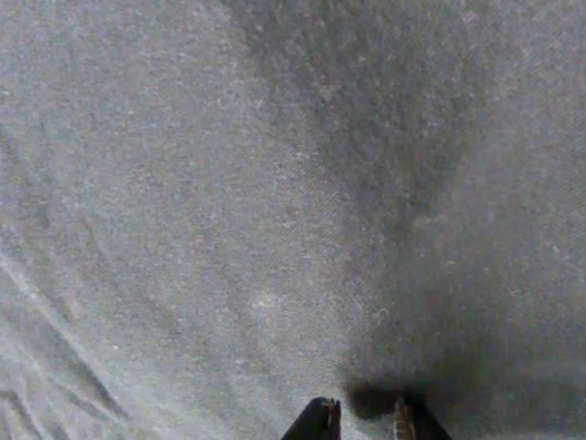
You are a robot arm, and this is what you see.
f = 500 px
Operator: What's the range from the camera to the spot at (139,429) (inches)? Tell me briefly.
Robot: Roughly 7.1 inches from the viewpoint.
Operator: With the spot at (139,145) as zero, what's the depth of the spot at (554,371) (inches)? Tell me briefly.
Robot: Approximately -1.5 inches.
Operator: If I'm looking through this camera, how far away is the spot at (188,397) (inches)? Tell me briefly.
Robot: Estimated at 6.0 inches.
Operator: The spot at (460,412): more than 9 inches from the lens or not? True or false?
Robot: False
